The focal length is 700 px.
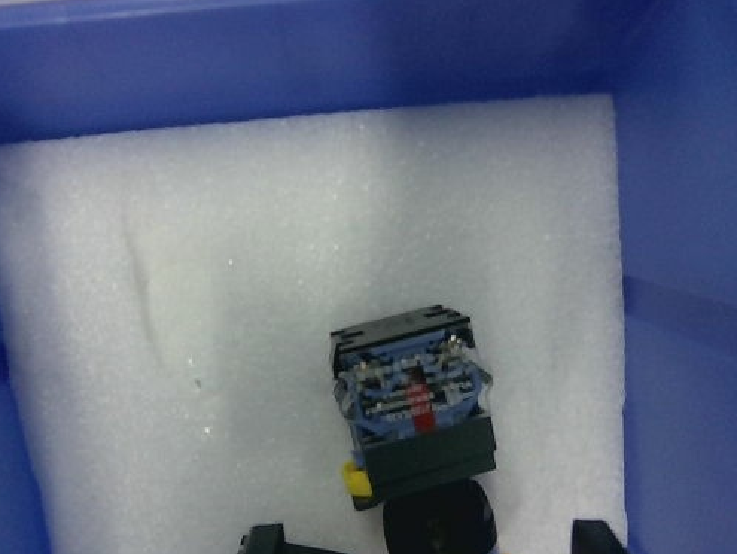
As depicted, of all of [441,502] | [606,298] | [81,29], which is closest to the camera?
[81,29]

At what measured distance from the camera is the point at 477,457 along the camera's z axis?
177 mm

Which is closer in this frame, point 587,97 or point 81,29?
point 81,29

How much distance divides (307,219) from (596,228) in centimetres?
8.2

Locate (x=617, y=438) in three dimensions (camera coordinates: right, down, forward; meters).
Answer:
(0.076, 0.049, 0.208)

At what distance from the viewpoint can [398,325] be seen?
0.187 m

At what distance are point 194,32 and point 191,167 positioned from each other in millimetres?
40

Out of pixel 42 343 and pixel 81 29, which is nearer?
pixel 81 29

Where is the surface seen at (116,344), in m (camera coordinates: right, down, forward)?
(-0.070, 0.019, 0.194)

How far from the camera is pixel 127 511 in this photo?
198 millimetres

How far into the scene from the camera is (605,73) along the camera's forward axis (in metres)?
0.193

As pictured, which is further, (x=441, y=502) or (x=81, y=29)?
(x=441, y=502)

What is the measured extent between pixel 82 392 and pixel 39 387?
12 millimetres

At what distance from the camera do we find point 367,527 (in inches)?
8.00

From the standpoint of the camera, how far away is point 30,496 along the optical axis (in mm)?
197

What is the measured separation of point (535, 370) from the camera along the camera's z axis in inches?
7.86

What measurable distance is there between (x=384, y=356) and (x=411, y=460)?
0.027 metres

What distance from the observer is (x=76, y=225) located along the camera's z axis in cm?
19.1

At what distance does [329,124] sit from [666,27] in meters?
0.089

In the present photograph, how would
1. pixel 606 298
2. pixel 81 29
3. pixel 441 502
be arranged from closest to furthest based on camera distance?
pixel 81 29 < pixel 441 502 < pixel 606 298

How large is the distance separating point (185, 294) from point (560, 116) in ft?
0.384

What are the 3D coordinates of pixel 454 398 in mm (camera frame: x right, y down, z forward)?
(22, 31, 176)

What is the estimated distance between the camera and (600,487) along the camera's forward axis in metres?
0.207
